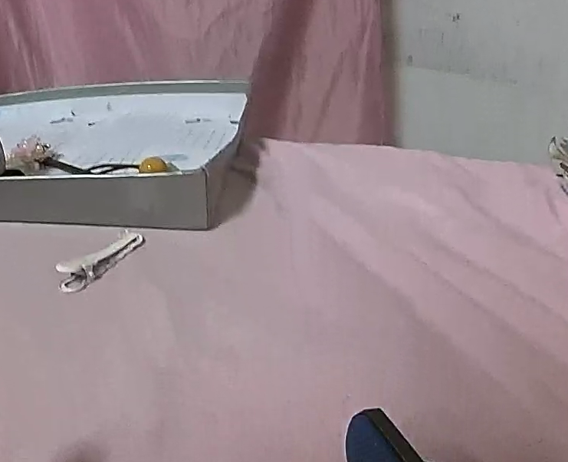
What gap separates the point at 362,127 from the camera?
88.3 cm

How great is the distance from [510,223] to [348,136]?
0.636 m

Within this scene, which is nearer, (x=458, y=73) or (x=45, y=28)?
(x=45, y=28)

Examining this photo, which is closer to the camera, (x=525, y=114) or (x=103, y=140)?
(x=103, y=140)

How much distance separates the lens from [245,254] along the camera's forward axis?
23.9 centimetres

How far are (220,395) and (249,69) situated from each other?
758mm

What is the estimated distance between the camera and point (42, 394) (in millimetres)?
147

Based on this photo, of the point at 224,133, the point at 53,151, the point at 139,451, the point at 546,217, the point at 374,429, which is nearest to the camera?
the point at 374,429

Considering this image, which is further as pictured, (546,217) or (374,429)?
(546,217)

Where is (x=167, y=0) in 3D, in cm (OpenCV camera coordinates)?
(-18.4, -42.2, 76.6)

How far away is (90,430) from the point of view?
13.7 cm

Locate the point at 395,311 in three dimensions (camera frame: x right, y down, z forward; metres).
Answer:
(0.051, 0.034, 0.204)

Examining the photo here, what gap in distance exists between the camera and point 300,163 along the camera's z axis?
0.343 metres

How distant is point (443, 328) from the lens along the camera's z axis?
194 mm

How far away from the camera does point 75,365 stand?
6.38 inches

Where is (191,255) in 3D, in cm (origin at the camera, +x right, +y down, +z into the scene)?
(-4.7, 1.2, 23.6)

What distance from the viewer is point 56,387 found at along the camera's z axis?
0.151 m

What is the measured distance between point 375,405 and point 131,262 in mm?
140

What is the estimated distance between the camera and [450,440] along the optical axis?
0.144m

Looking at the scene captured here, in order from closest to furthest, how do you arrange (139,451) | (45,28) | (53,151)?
1. (139,451)
2. (53,151)
3. (45,28)

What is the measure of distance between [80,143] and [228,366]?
292mm

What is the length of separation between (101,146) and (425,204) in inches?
10.25

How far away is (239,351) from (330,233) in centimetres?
10.2
